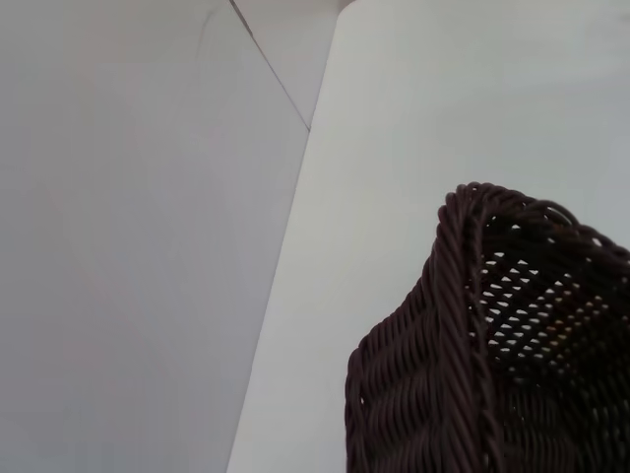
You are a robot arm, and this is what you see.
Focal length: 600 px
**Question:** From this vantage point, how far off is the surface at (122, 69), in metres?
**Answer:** About 0.398 m.

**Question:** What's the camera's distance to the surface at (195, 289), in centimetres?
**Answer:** About 44.3 cm.

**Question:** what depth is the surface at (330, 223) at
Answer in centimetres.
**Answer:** About 55.2 cm.

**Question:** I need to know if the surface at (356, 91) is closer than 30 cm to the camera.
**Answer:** No.

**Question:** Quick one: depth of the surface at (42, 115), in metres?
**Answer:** About 0.337 m.

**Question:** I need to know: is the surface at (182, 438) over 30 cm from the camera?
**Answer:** Yes.

